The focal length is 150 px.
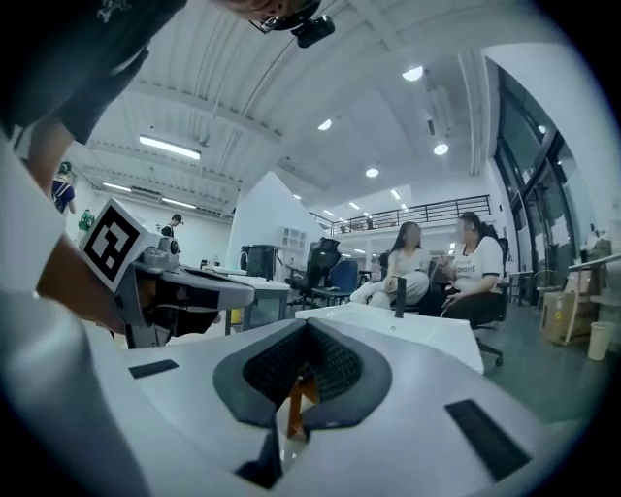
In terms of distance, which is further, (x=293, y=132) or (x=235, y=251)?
(x=235, y=251)

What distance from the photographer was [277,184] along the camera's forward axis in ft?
14.18

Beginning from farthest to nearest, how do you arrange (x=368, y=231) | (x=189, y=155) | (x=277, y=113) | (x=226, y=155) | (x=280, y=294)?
(x=368, y=231) → (x=226, y=155) → (x=189, y=155) → (x=277, y=113) → (x=280, y=294)

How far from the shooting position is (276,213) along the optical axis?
4.18 m

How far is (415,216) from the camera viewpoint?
513.1 centimetres

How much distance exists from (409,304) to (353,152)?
5.91m

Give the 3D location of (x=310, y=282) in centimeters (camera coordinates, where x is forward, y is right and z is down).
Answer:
(187.6, 1.4, 49.6)

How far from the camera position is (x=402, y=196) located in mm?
5541

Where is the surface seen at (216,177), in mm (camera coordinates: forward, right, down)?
(2931, -2166, -1602)

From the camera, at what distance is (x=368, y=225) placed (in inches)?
261.58

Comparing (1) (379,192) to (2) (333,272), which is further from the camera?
(1) (379,192)

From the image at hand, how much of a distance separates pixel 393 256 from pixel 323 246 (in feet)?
2.73

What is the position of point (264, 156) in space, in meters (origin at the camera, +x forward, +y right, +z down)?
(2.279, -0.780, -1.550)

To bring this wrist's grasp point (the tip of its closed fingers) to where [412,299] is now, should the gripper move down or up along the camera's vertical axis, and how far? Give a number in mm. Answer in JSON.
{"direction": "down", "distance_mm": 363}

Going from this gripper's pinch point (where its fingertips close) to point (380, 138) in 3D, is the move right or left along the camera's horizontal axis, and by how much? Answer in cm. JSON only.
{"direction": "right", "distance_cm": 253.9}

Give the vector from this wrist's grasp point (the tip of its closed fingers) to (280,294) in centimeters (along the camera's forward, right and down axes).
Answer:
(110.9, -23.5, 37.5)

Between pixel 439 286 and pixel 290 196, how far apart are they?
458.4 centimetres

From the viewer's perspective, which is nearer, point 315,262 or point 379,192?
point 315,262

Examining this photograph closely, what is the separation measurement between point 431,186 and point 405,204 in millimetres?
1293

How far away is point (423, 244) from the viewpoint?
484.6 cm

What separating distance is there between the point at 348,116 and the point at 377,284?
5.09 m

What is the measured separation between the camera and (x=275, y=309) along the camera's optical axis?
1.26 m

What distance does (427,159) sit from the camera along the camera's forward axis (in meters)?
4.33

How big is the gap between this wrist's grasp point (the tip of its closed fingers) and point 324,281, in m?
1.91

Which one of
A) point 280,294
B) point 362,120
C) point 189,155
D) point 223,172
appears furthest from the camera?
point 362,120

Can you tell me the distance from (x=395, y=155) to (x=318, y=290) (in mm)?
6228

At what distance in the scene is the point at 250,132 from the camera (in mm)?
1647
